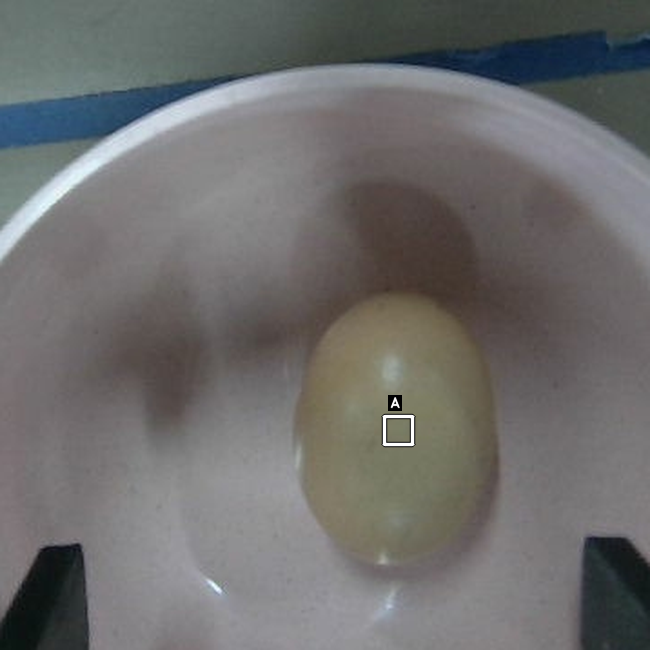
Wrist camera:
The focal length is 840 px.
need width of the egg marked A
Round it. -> 4 cm
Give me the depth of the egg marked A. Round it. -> 17 cm
